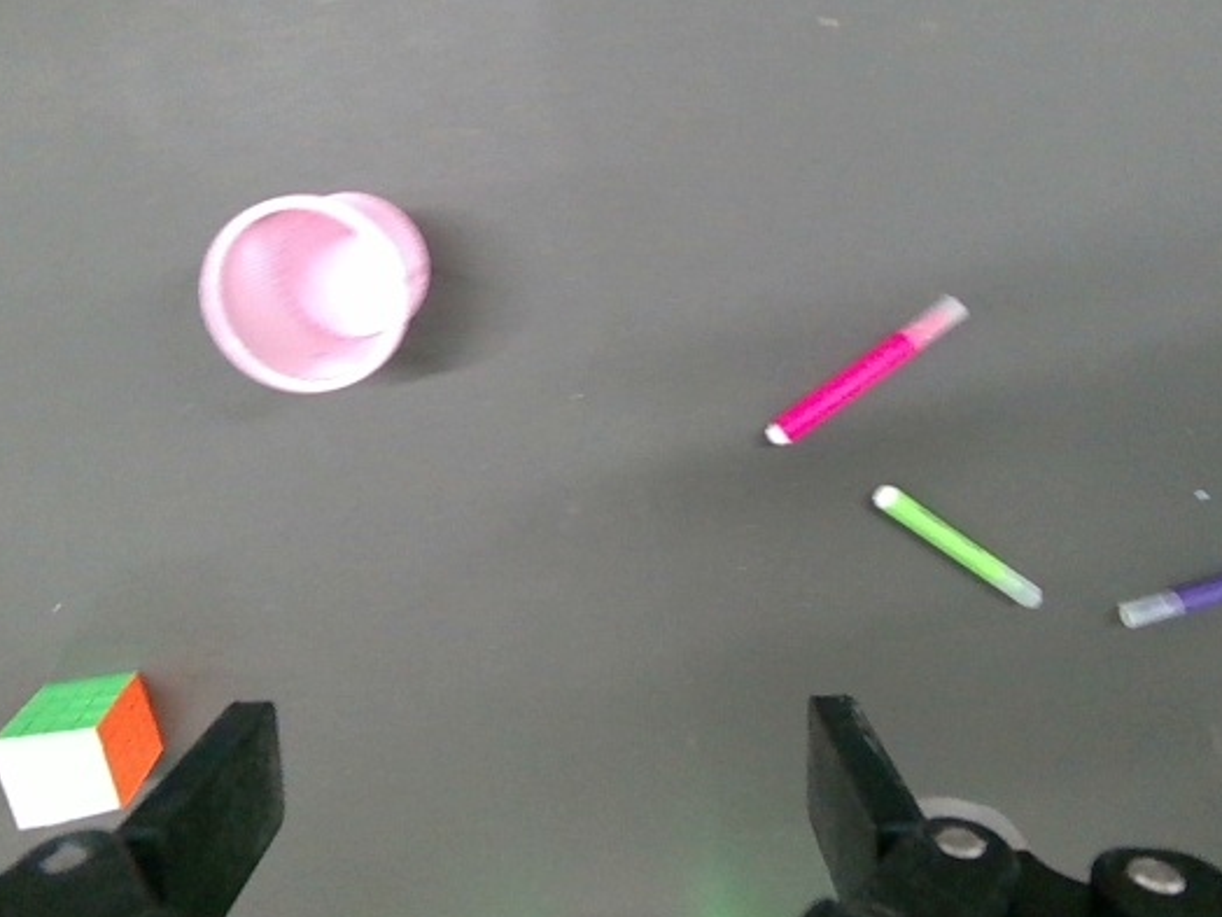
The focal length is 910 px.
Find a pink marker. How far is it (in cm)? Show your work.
Location: (947, 311)
Edges: (769, 441), (961, 304)
Size in pixels = sqrt((961 - 769)**2 + (441 - 304)**2) = 236 px
True size ~ 13.9 cm
Depth = focal length * true size / size in pixels = 910 * 13.9 / 236 = 53.6 cm
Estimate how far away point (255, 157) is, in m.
0.486
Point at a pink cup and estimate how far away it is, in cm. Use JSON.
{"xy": [313, 278], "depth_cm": 50.1}
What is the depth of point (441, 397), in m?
0.530
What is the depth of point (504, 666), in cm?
58.2
